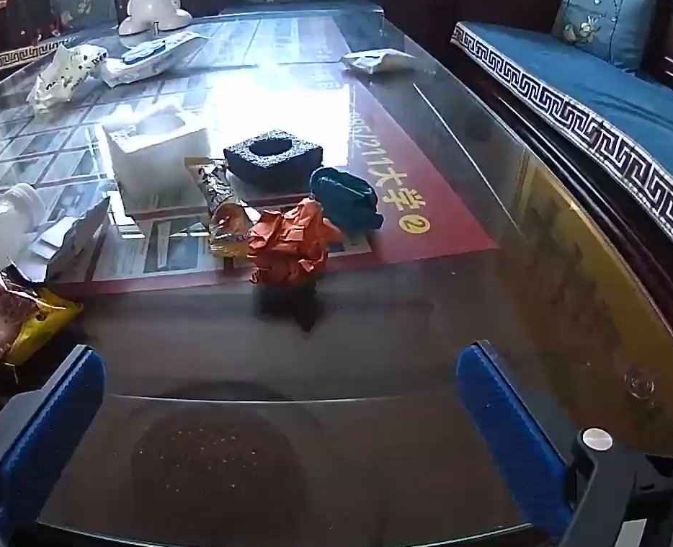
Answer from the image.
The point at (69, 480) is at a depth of 17.3 centimeters.
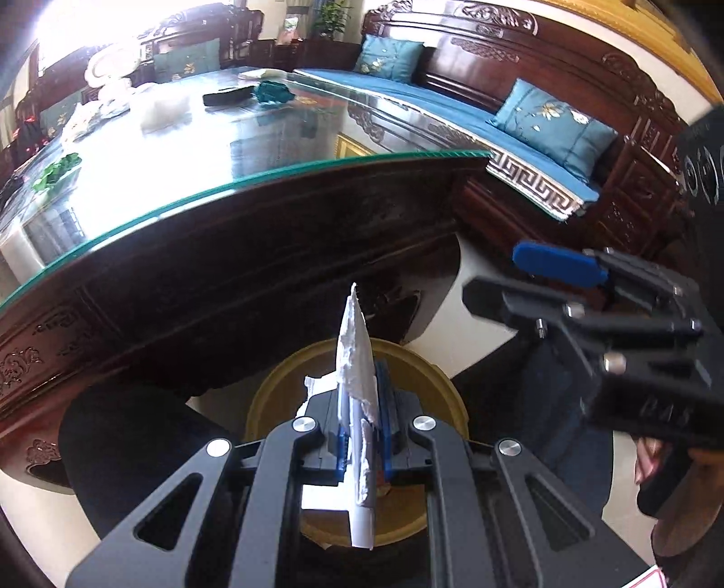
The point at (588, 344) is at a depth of 6.0 centimeters.
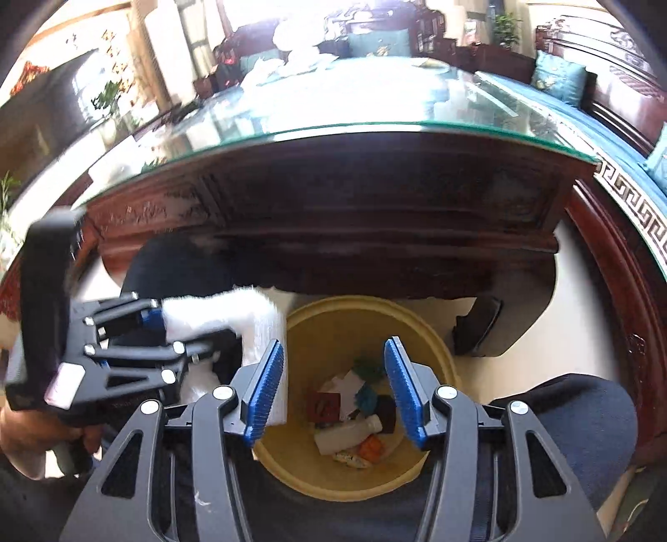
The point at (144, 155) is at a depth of 34.7 centimeters.
